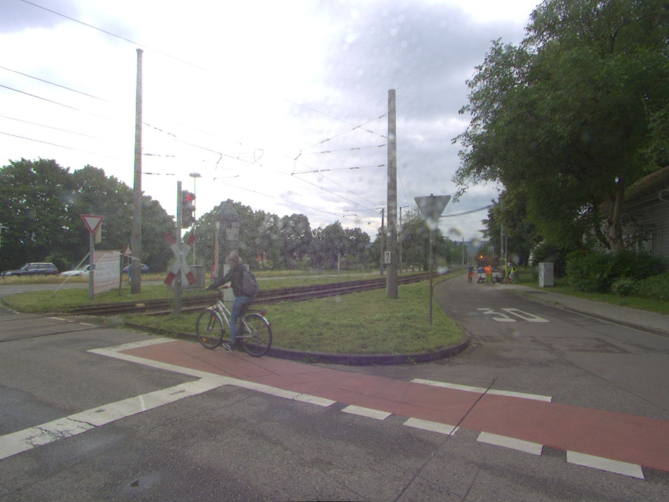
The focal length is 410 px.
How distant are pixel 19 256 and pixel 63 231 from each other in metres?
7.26

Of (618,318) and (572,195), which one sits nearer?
(618,318)

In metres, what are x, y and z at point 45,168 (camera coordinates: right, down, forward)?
(-35.85, -9.78, 50.16)

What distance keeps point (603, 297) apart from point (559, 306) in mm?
3552

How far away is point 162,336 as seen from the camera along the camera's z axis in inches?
339

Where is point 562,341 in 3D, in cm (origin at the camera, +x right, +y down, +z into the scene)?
(486, 186, 887)

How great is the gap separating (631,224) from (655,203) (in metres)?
2.94

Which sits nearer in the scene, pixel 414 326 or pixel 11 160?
pixel 414 326

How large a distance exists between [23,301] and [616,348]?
17742 mm

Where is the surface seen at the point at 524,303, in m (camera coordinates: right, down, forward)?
(8.08, 2.18, 17.67)

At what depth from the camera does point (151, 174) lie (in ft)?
61.7

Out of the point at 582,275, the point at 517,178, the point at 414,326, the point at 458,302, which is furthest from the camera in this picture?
the point at 517,178

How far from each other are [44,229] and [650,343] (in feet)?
178

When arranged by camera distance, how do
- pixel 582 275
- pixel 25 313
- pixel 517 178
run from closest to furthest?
pixel 25 313, pixel 582 275, pixel 517 178

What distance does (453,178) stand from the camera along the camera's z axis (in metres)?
27.4

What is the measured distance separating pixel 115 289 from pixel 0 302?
5.37 meters

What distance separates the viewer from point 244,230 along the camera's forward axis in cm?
7326

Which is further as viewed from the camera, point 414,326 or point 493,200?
point 493,200

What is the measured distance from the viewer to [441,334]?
8.52 meters

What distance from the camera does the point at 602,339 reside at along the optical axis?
9.03 meters

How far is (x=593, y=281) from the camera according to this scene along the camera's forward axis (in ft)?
65.7

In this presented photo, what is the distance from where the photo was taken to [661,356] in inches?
295

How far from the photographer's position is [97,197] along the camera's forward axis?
169ft
